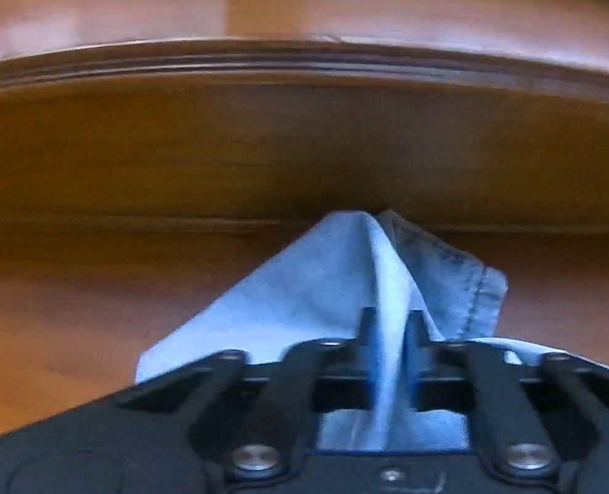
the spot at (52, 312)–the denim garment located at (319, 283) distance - 5.1 in.
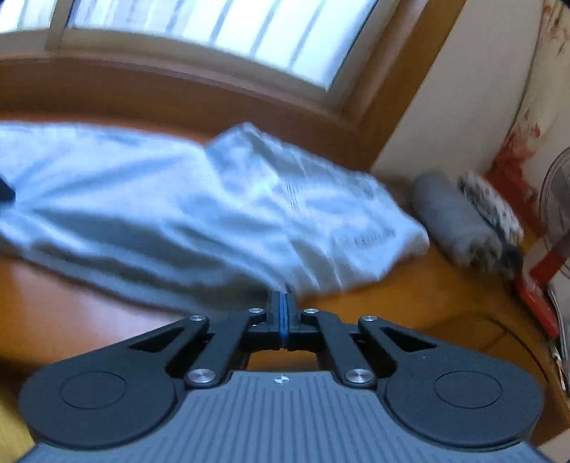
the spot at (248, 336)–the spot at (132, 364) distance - 1.7 in.
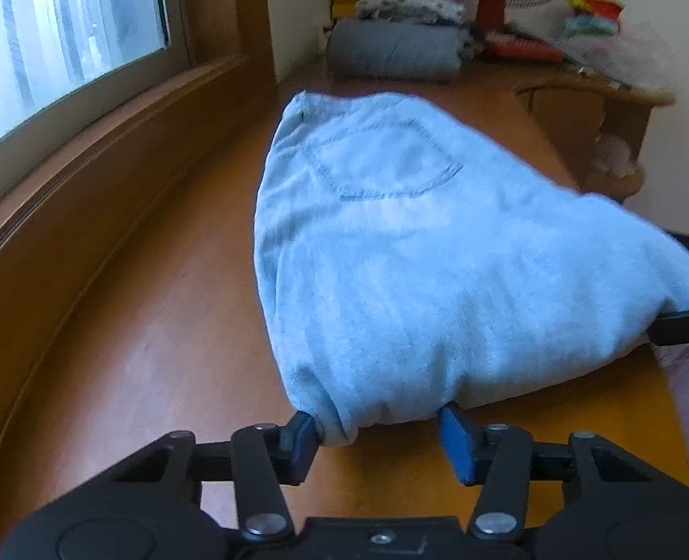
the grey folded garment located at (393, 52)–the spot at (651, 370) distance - 25.3 in.
